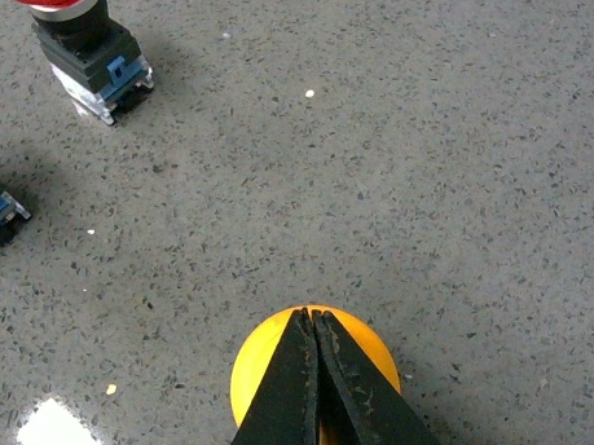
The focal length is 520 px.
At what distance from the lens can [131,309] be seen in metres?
0.200

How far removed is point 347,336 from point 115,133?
18.2 cm

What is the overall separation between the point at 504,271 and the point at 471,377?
0.046 m

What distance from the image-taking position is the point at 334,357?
83 millimetres

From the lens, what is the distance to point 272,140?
235 millimetres

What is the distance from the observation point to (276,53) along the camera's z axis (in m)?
0.257

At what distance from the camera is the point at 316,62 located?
0.256 metres

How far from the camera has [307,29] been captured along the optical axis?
10.41 inches

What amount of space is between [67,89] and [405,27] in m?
0.171

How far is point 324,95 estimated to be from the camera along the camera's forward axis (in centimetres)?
24.8

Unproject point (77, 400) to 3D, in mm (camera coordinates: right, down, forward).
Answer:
(-82, 66, 186)

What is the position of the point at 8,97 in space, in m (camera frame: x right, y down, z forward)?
(-0.141, -0.061, 0.239)

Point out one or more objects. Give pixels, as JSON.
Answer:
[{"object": "yellow button", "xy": [258, 374]}]

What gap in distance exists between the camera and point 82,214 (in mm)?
216

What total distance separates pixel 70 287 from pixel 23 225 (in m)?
0.037

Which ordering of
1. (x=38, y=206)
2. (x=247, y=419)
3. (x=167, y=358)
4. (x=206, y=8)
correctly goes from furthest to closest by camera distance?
(x=206, y=8) > (x=38, y=206) > (x=167, y=358) > (x=247, y=419)

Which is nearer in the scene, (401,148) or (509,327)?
(509,327)

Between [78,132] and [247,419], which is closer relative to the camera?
[247,419]
